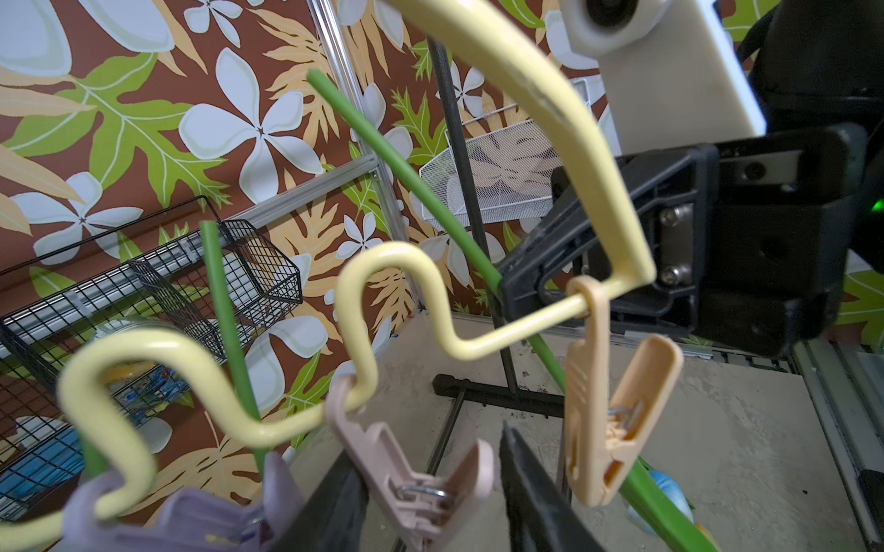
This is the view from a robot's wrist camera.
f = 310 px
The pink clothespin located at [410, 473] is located 11 millimetres from the end effector's fingertips.
